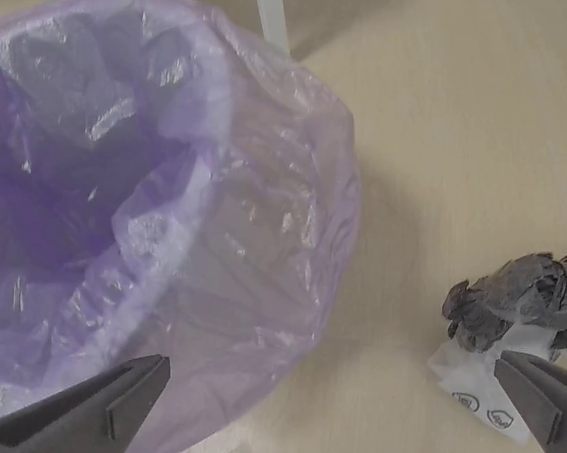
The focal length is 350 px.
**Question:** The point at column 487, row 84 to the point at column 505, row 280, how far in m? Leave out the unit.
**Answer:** 0.322

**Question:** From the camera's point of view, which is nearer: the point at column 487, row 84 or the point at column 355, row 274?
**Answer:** point at column 355, row 274

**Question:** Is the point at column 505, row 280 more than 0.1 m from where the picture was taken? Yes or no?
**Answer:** Yes.

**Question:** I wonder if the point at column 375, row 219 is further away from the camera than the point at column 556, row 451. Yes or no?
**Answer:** Yes.

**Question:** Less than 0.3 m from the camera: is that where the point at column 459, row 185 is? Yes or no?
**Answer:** No.

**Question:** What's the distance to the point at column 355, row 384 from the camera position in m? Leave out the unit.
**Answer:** 0.294

